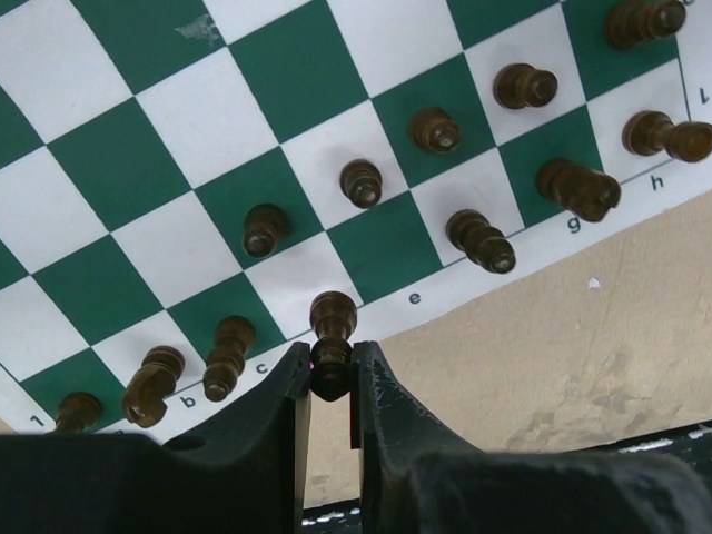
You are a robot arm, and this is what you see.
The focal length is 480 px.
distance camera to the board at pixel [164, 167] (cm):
17.7
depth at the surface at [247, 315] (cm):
20.2
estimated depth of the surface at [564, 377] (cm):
22.9
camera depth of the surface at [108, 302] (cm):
19.5
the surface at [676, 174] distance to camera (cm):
19.3
